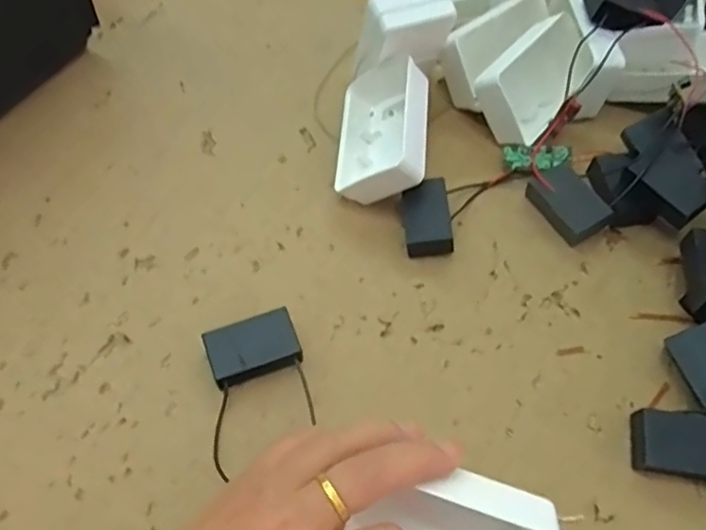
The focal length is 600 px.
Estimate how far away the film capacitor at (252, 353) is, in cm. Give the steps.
Opposite edges: (209, 362), (296, 332)
Physical span ≈ 5.0 cm
Apparent span = sqrt((296 - 209)^2 + (362 - 332)^2) = 92 px
Distance = focal length * physical span / apparent span = 600 * 5.0 / 92 = 32.6 cm
